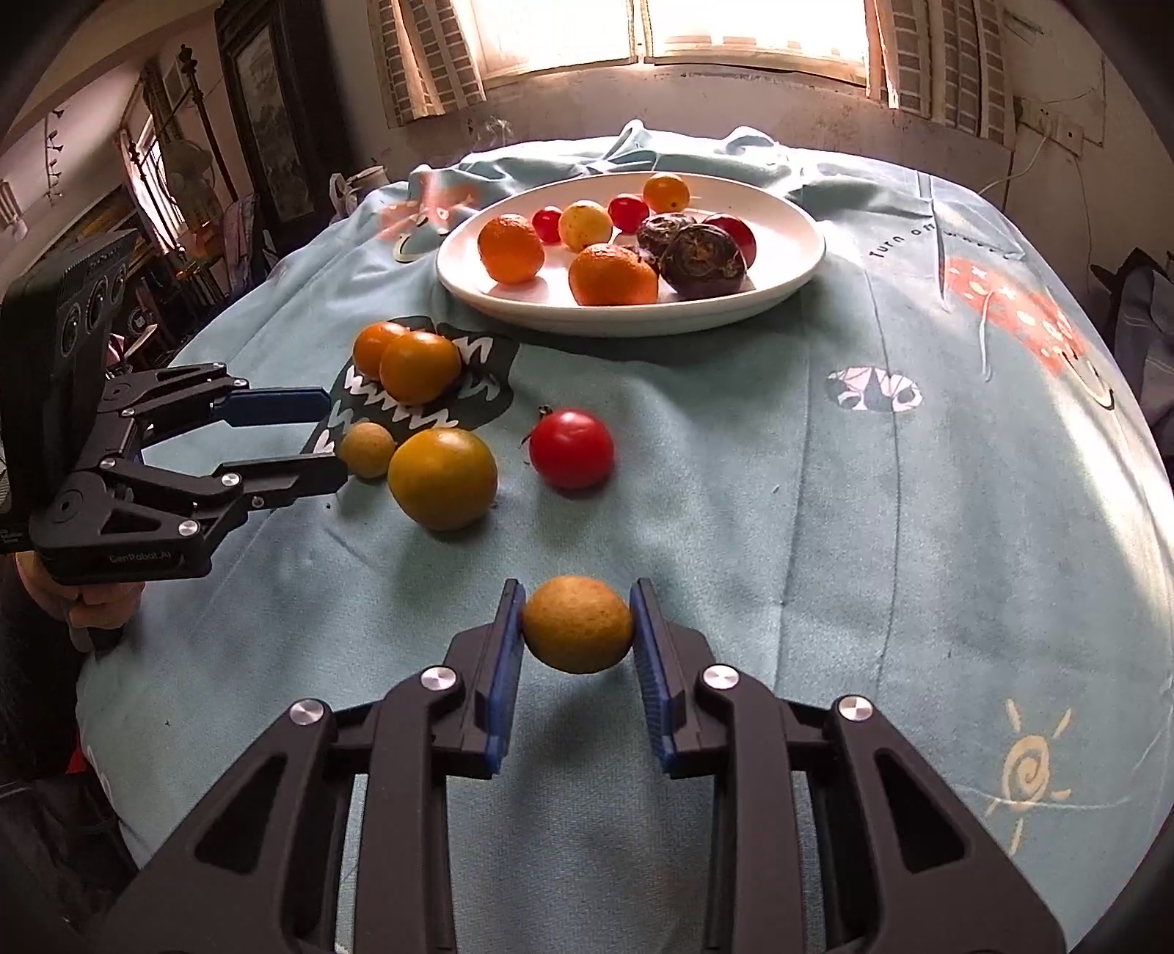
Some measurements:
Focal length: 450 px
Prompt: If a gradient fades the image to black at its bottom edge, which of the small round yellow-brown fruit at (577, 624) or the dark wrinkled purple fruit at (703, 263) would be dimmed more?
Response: the small round yellow-brown fruit

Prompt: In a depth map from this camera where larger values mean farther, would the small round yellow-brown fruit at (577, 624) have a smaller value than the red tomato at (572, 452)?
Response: yes

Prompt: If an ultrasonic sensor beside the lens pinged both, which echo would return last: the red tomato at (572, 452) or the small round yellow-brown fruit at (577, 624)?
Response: the red tomato

